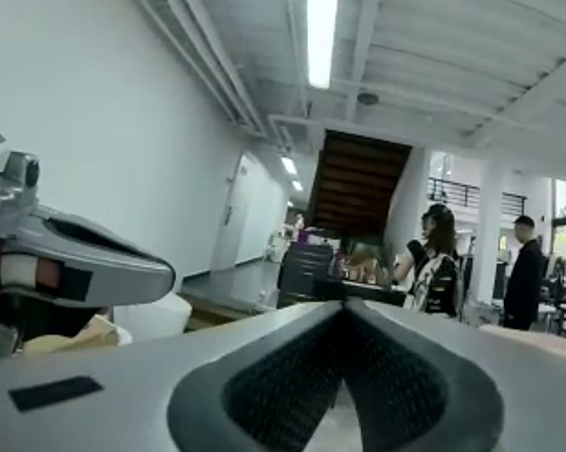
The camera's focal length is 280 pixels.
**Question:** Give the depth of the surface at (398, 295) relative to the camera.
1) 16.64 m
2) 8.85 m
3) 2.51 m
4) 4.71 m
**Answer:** 3

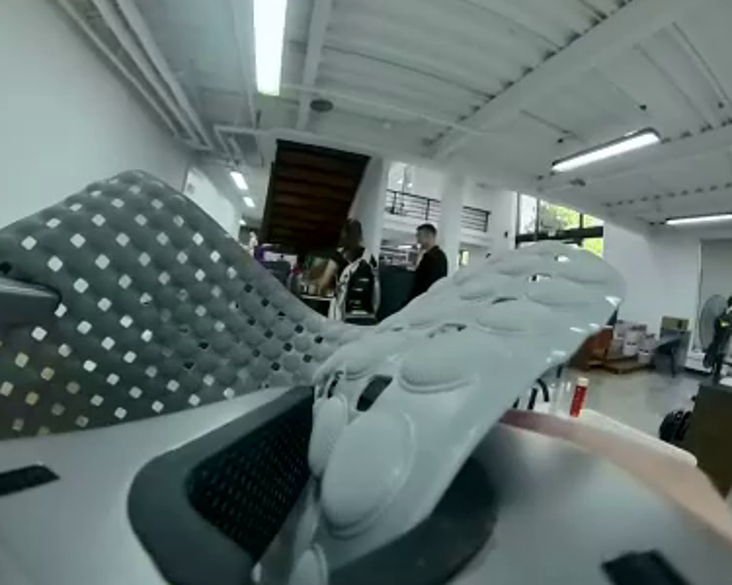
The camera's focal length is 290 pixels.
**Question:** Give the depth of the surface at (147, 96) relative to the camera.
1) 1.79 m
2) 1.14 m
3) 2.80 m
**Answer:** 1

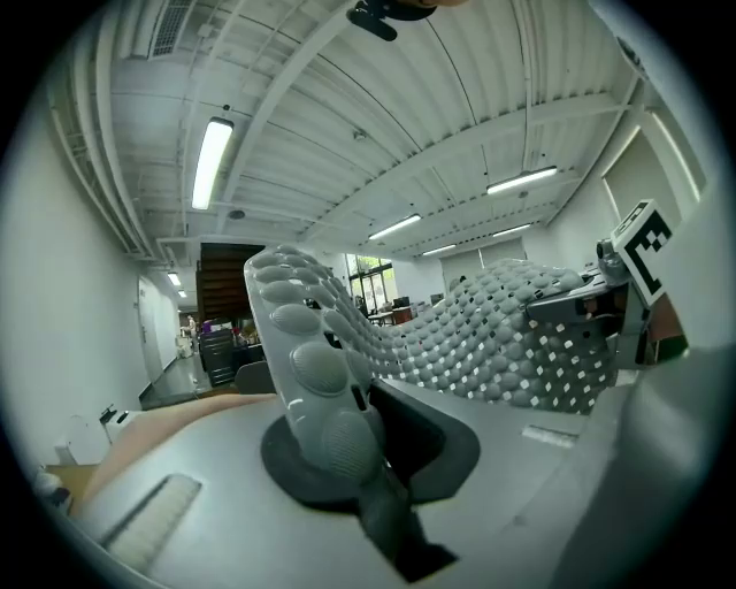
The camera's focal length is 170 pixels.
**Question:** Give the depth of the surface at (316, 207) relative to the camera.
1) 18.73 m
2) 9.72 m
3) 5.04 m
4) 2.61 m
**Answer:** 4

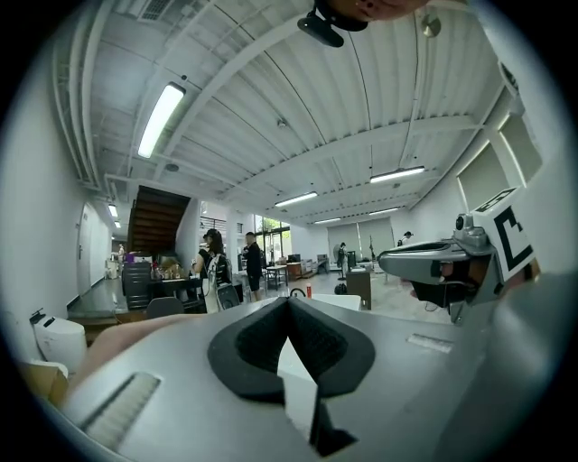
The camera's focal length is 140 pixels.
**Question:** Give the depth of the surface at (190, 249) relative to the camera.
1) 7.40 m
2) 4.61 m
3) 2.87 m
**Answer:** 3

